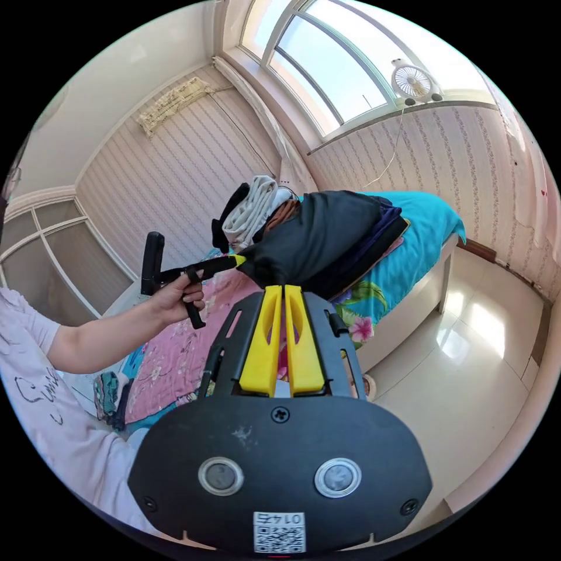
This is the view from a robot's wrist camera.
Q: does the surface at (352, 159) sit closer to the lens than the surface at (204, 191) does
Return a boolean.
A: true
Q: does the surface at (200, 175) sit closer to the lens than the surface at (402, 221) does
Return a boolean.
A: false
Q: does the surface at (247, 367) sit closer to the lens than the surface at (201, 240) does
Return a boolean.
A: true
Q: Could you tell me how far apart the surface at (402, 221) and the surface at (201, 240) really are? Report lengths in centimeters. Answer in a sentence.
A: distance from the surface at (402, 221) to the surface at (201, 240) is roughly 222.8 cm
Q: What's the depth to the surface at (336, 363)? Report lengths in centimeters. Answer in a sentence.
A: The distance from the camera to the surface at (336, 363) is 6.5 cm.
